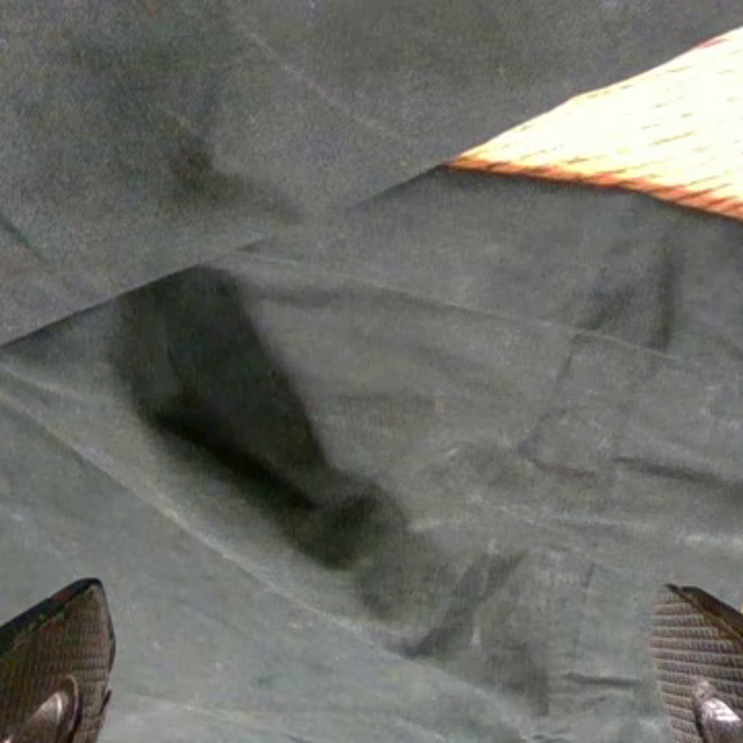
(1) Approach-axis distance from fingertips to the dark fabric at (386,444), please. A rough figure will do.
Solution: Approx. 9 cm.
